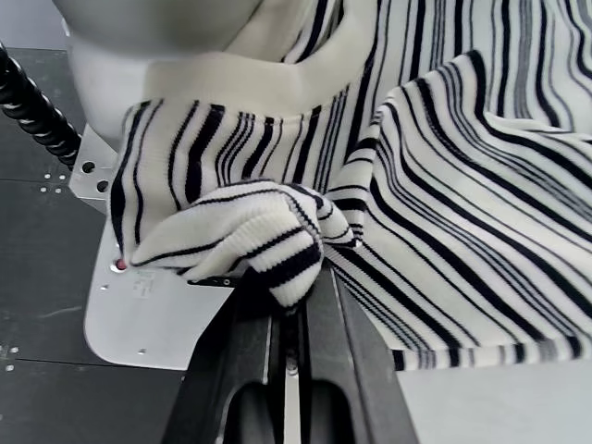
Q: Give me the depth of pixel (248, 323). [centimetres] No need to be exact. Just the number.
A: 6
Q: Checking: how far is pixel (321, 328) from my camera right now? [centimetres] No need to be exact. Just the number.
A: 6
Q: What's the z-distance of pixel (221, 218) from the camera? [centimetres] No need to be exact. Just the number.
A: 6
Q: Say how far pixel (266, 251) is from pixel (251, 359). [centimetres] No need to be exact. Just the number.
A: 2
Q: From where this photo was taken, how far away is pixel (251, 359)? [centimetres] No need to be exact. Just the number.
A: 6
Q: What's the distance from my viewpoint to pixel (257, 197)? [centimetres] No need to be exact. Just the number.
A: 6
